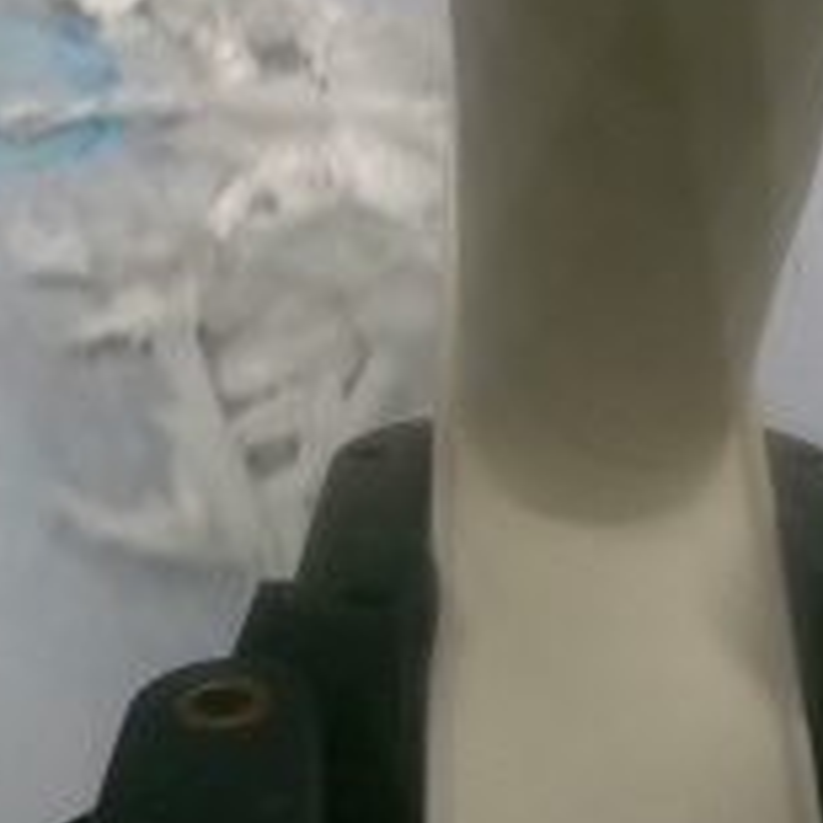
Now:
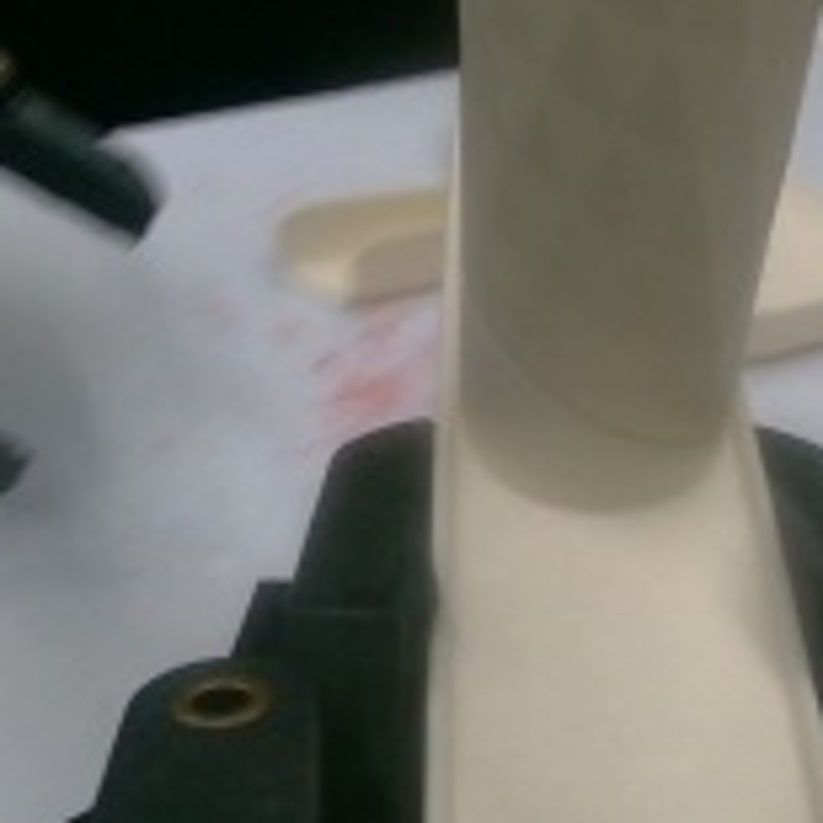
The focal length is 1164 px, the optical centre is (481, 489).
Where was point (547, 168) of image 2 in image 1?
moved
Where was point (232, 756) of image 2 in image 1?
on the gripper
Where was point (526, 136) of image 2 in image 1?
moved
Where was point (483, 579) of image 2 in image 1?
moved
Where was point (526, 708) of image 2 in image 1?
moved
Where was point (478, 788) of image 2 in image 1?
moved
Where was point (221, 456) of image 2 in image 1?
out of view
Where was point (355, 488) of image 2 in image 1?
on the gripper
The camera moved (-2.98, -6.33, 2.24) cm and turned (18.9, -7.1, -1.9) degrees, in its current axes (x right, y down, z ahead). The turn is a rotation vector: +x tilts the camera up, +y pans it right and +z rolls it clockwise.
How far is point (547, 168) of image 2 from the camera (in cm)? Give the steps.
Same point in image 1: it moved, so can't triangulate
Estimated depth ≈ 8.0 cm
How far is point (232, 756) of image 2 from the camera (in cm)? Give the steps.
Same point in image 1: it moves with the camera, so can't triangulate
Estimated depth ≈ 6.8 cm
